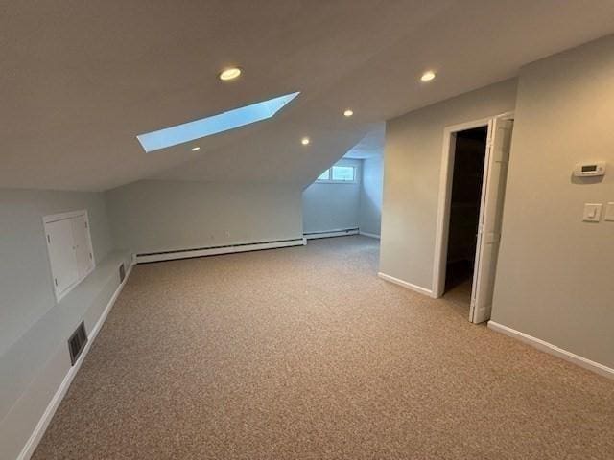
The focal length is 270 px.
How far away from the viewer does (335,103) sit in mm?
3029

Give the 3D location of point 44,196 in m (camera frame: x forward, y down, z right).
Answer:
(2.52, -0.31, -2.45)

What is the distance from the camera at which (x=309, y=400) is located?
1746 mm

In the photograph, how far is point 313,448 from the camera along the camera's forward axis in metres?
1.42

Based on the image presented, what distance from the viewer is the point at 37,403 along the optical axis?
58.7 inches

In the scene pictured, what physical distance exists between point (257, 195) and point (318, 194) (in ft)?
6.54

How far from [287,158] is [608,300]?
14.5 ft

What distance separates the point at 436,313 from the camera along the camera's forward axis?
2.93 metres

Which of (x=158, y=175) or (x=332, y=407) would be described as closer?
(x=332, y=407)

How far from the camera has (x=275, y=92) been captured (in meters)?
2.08

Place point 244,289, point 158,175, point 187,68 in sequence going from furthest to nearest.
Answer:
point 158,175 > point 244,289 > point 187,68

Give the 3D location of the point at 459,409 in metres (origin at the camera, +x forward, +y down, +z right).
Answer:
(1.66, 1.11, 0.94)

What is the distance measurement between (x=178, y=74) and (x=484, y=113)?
2730mm

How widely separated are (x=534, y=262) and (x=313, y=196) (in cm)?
553

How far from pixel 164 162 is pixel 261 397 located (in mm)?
3159

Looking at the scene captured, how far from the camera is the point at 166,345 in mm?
2371

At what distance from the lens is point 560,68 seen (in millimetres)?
2008

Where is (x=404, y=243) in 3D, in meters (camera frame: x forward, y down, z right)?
(3.62, 0.19, 1.31)

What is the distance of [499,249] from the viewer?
2.51 metres

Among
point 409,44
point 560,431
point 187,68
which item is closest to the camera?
point 187,68

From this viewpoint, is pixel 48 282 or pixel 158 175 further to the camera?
pixel 158 175

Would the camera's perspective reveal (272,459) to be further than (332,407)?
No

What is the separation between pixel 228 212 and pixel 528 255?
5066 millimetres
